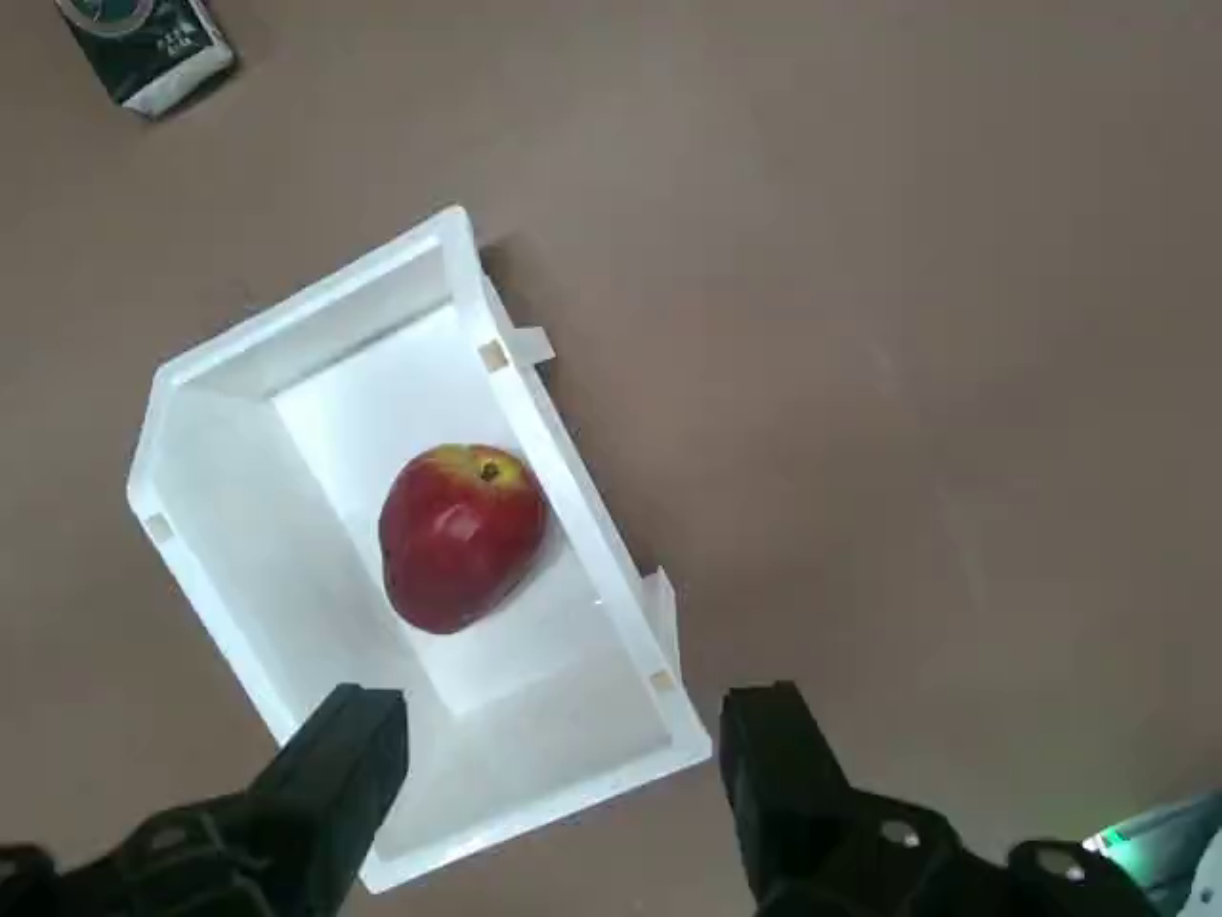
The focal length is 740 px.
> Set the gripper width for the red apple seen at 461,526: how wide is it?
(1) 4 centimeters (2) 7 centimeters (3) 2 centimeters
(2)
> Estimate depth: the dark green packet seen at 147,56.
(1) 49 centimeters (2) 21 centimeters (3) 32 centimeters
(3)
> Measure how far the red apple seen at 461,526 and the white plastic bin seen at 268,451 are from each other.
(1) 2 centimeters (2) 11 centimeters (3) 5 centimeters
(2)
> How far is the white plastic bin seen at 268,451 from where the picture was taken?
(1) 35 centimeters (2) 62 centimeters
(1)
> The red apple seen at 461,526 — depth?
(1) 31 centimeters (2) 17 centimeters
(1)
